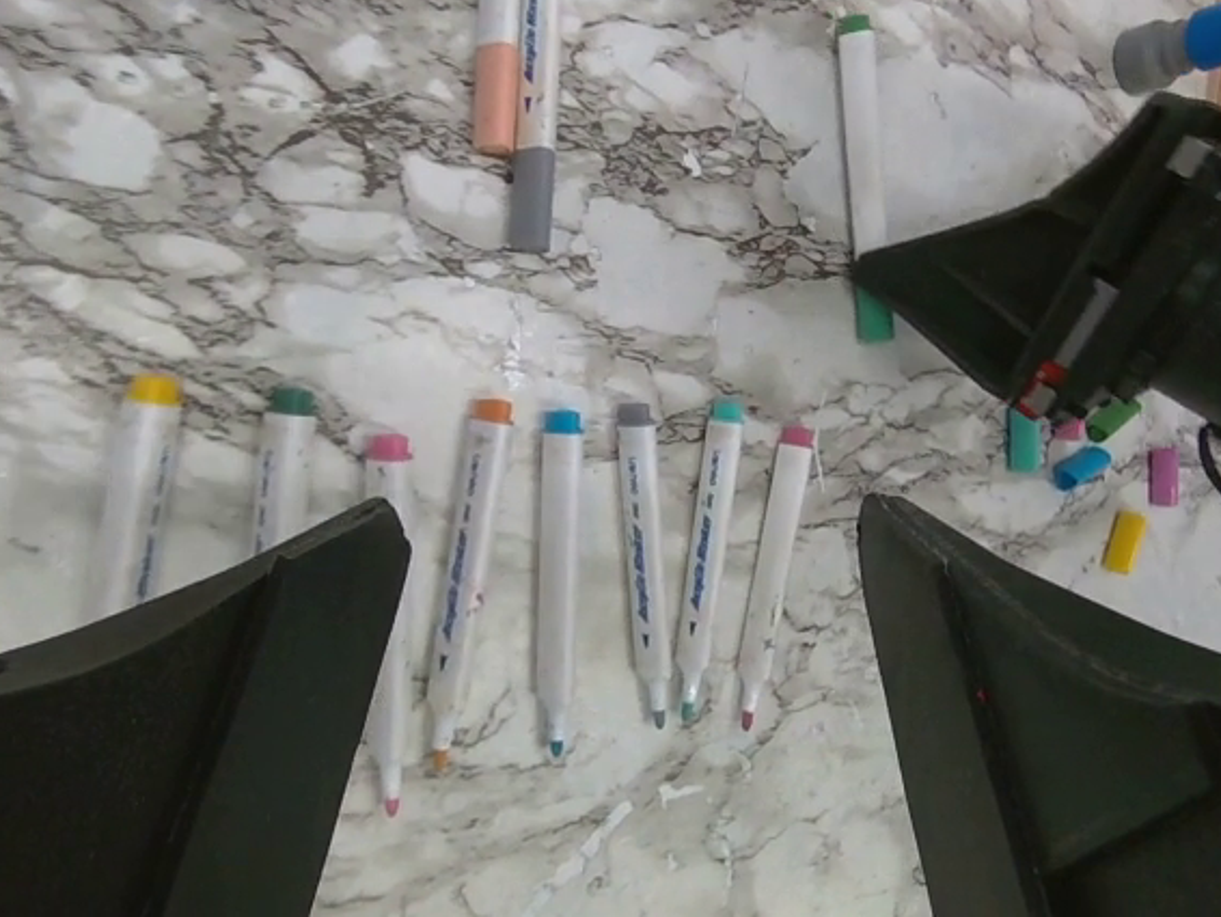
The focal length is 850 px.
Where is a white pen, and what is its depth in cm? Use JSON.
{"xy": [799, 441], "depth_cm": 31.3}
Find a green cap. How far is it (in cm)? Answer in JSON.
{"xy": [290, 400], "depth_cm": 22.4}
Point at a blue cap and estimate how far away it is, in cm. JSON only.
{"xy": [559, 421], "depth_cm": 26.7}
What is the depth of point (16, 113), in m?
0.199
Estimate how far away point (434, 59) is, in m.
0.248
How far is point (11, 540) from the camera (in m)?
0.202
